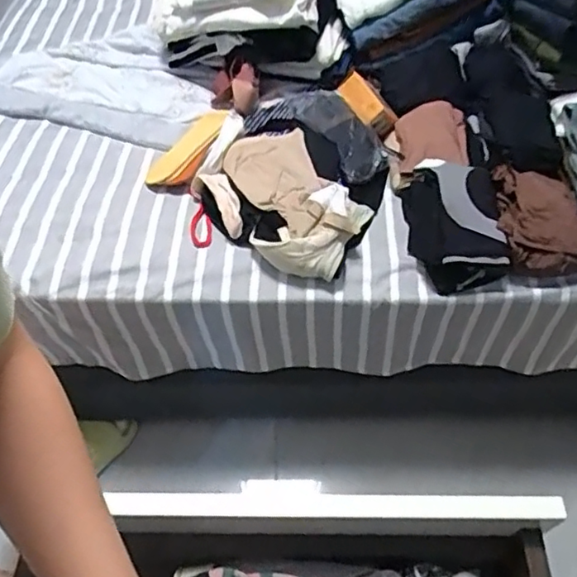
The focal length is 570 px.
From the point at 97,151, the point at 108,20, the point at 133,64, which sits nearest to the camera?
the point at 97,151

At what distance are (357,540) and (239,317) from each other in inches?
17.71

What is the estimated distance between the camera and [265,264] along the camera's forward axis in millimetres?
901

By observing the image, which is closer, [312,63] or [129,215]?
[129,215]

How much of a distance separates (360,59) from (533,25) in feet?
1.134

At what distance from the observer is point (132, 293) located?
89.5 centimetres

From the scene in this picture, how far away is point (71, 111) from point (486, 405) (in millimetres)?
988

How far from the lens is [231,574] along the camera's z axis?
50.3 cm

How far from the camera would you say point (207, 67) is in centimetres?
118.2

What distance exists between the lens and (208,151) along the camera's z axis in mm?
1005

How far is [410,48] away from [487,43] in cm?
16.8

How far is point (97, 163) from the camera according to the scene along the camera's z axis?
1067 millimetres

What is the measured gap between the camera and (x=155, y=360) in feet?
3.311

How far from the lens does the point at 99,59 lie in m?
1.218

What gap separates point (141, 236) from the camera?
951 millimetres

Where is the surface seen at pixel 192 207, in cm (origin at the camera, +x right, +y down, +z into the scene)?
(-16.5, -13.9, 97.7)

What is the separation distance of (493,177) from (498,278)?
167 mm

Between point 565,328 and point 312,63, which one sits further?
point 312,63

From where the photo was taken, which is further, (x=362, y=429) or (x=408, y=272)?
(x=362, y=429)

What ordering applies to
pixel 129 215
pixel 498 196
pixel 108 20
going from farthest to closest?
pixel 108 20 > pixel 129 215 > pixel 498 196

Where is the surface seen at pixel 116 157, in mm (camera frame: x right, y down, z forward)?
(-323, -247, 1070)

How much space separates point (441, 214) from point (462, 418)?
0.432 metres

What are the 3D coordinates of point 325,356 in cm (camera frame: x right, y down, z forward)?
(6.5, 11.9, 100.4)
